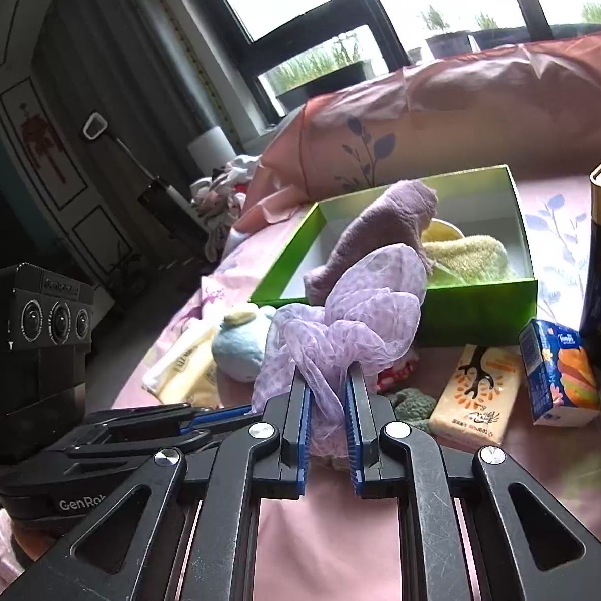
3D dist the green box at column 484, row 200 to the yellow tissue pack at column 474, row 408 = 26.5 centimeters.
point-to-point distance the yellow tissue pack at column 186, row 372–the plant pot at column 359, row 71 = 126.3 centimeters.
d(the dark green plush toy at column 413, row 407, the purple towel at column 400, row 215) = 15.0 centimeters.
